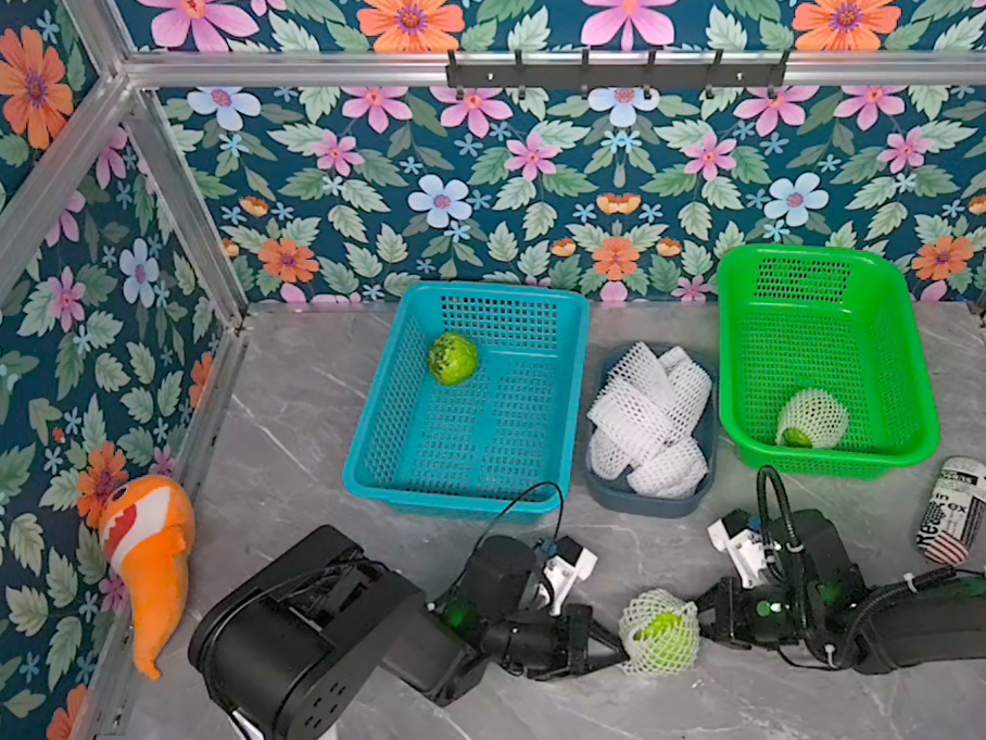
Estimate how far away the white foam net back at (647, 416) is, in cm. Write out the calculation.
Edges: (645, 489), (649, 343)
Real span ~ 19.7 cm
Span in the image = sqrt((649 - 645)**2 + (489 - 343)**2) = 146 px
Focal length ~ 800 px
Distance from the camera = focal length * real span / span in the image = 800 * 19.7 / 146 = 107.9 cm
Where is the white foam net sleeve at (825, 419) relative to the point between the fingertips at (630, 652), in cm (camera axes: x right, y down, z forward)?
25.4, -25.0, 12.2
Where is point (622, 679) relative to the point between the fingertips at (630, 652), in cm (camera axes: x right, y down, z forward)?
-0.9, 2.8, -0.5
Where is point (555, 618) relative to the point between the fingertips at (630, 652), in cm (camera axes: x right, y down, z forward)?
-8.2, -5.0, -4.2
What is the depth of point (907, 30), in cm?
92.8
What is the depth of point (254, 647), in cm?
49.2
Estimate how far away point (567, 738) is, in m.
0.837
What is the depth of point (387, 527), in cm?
100.0
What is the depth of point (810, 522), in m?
0.779
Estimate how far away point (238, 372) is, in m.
1.158
